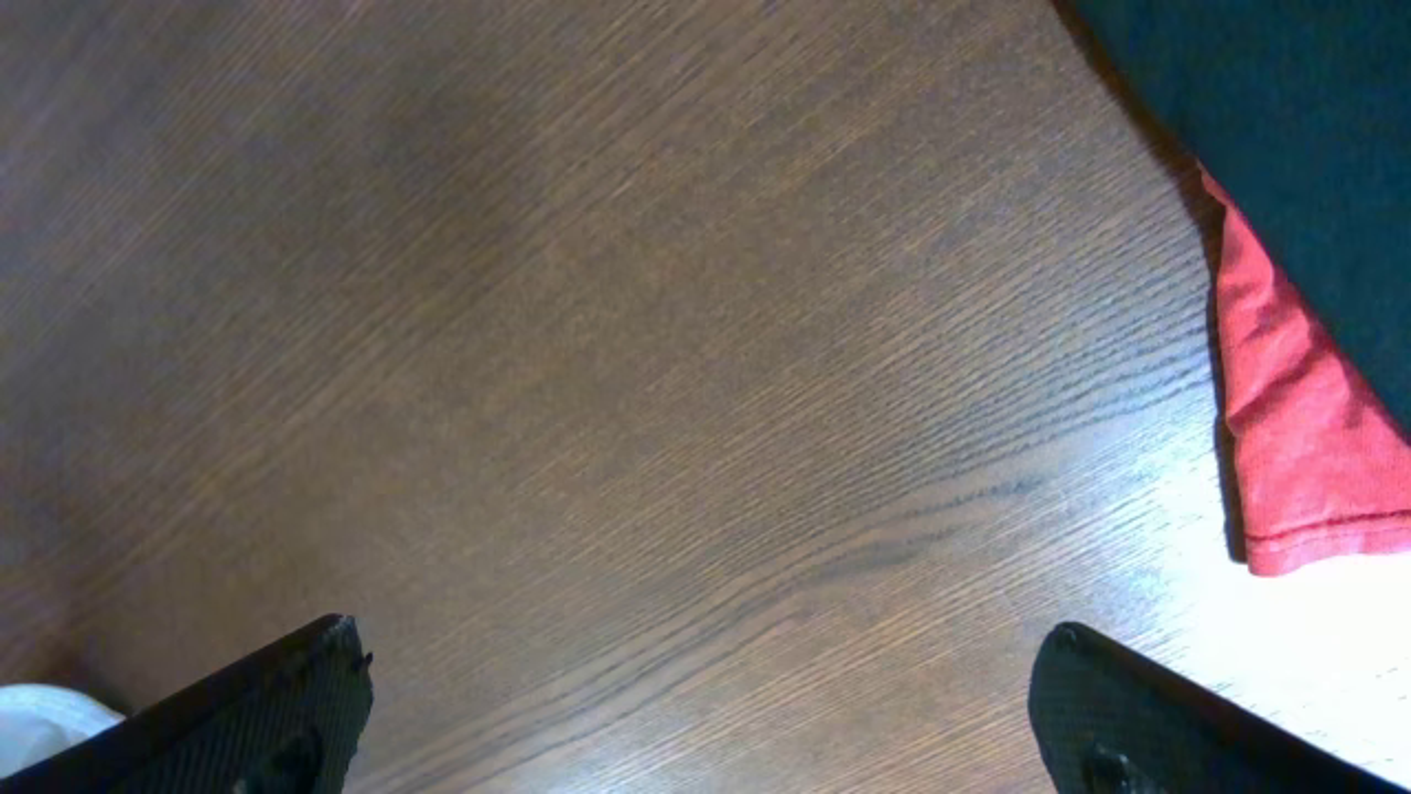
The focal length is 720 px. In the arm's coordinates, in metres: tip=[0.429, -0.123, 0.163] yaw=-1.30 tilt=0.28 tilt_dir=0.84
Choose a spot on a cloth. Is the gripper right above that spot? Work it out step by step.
Cloth: at (1271, 78)
Where the gripper would land: (773, 403)
Offset right in the image ≈ 0.140 m
Offset up in the image ≈ 0.103 m
Image right, in the arm's axes = (cos(yaw), sin(yaw)) = (cos(-1.30), sin(-1.30)) = (0.267, -0.964)
Image up, in the arm's axes = (-sin(yaw), cos(yaw)) = (0.964, 0.267)
Move = offset right × image right + offset up × image up = 0.140 × (0.267, -0.964) + 0.103 × (0.964, 0.267) = (0.137, -0.107) m
New position = tip + move = (0.429, -0.123) + (0.137, -0.107) = (0.566, -0.230) m
Length of the move = √(0.137² + (-0.107)²) = 0.174 m
Lined up (within 0.02 m)? 0.174 ≥ 0.02, so no
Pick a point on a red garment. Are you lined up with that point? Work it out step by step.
Red garment: at (1319, 448)
Where the gripper would land: (773, 403)
Offset right in the image ≈ 0.175 m
Offset up in the image ≈ -0.006 m
Image right, in the arm's axes = (cos(yaw), sin(yaw)) = (cos(-1.30), sin(-1.30)) = (0.267, -0.964)
Image up, in the arm's axes = (-sin(yaw), cos(yaw)) = (0.964, 0.267)
Move = offset right × image right + offset up × image up = 0.175 × (0.267, -0.964) + (-0.006) × (0.964, 0.267) = (0.041, -0.170) m
New position = tip + move = (0.429, -0.123) + (0.041, -0.170) = (0.470, -0.293) m
Length of the move = √(0.041² + (-0.170)²) = 0.175 m
Lined up (within 0.02 m)? 0.175 ≥ 0.02, so no
